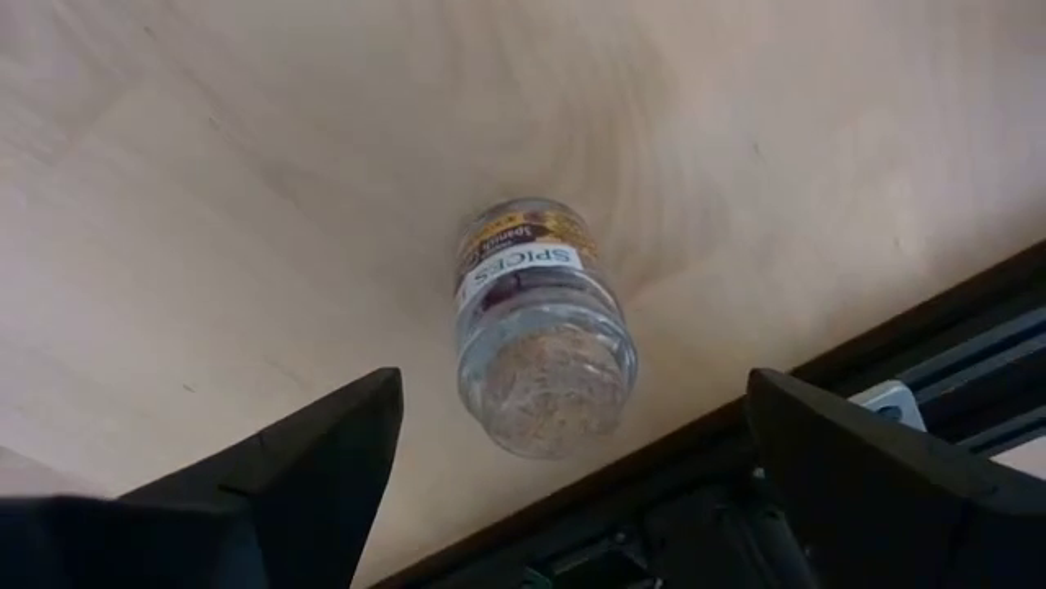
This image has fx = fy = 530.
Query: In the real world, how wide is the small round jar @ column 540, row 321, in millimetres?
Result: 36
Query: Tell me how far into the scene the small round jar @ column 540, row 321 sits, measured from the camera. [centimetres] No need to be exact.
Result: 10
